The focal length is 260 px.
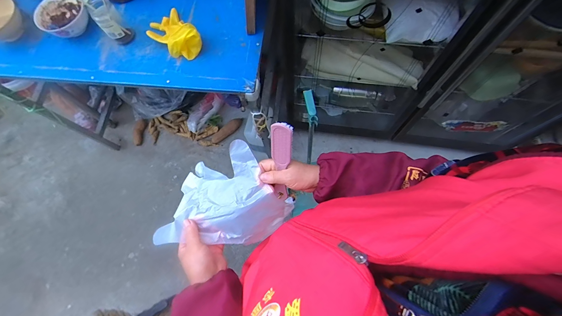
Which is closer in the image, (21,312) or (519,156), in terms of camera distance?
(519,156)

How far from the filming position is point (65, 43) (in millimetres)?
816

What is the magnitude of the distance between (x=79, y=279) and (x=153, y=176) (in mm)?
602

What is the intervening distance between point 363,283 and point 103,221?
1.59 meters

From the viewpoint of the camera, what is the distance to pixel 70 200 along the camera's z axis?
1.44 m

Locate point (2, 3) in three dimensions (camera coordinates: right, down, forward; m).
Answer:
(-0.831, -0.460, 0.784)

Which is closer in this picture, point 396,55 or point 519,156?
point 519,156

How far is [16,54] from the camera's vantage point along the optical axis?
822mm

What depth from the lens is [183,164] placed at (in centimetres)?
147.9

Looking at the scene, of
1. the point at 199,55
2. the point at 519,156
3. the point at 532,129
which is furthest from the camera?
the point at 532,129

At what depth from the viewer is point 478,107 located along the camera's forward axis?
3.618 ft

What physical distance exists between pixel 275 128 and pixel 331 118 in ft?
3.60

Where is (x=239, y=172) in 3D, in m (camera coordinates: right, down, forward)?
(-0.074, 0.026, 0.466)

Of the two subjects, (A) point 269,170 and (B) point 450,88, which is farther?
(B) point 450,88

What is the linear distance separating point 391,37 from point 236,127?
88.4cm

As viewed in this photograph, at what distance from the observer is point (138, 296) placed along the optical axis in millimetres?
1269

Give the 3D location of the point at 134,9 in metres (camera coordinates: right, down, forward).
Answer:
(-0.470, -0.478, 0.843)

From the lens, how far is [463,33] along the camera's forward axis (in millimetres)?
776

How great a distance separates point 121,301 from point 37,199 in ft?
2.50

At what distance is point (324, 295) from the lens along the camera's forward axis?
0.645 ft

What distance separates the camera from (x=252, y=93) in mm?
723

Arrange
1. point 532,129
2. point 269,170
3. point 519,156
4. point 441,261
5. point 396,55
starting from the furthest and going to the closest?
point 532,129 → point 396,55 → point 269,170 → point 519,156 → point 441,261

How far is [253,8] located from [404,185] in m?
0.58
